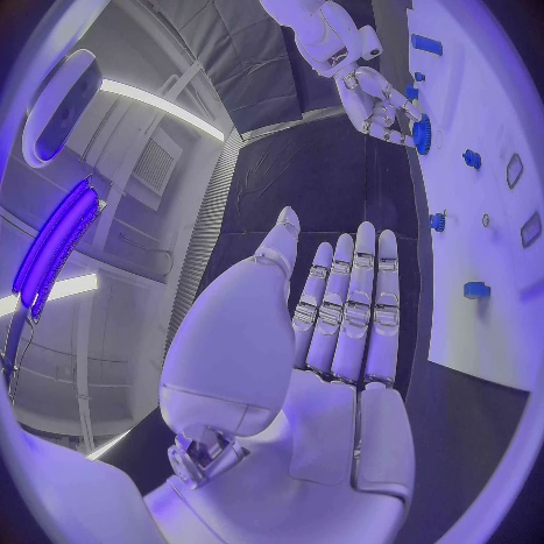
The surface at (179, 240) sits 149.0 centimeters from the camera.
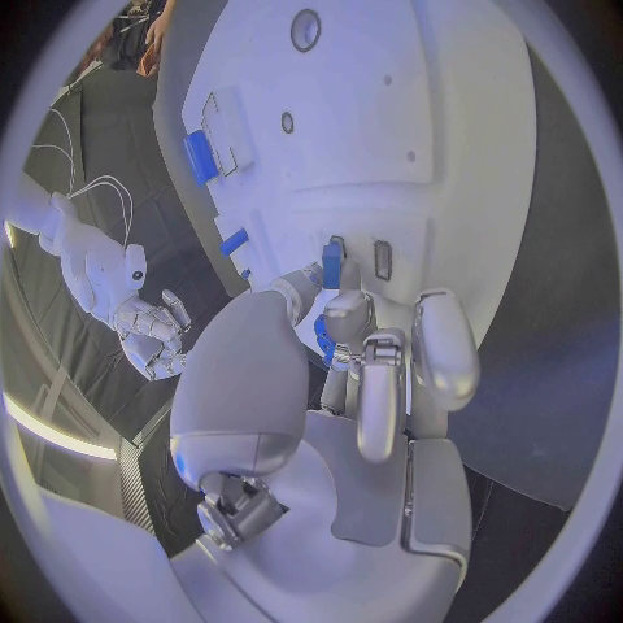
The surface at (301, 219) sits 14.4 centimeters from the camera.
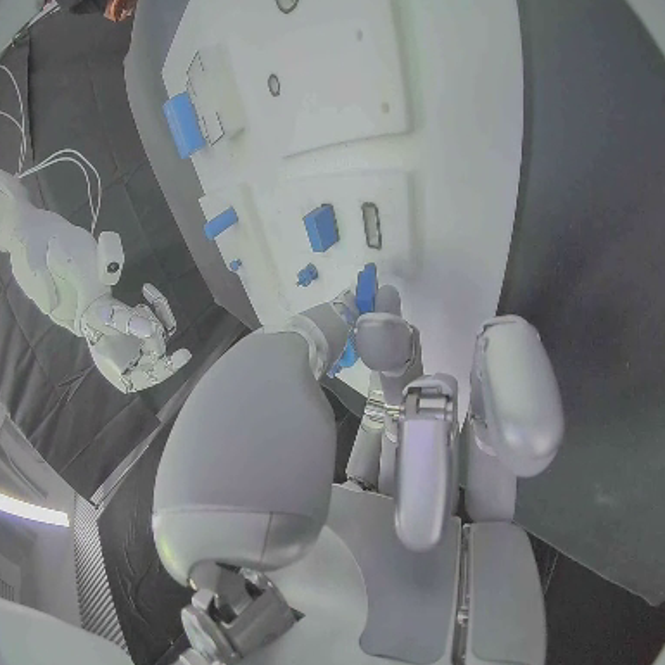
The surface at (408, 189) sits 10.9 centimeters from the camera.
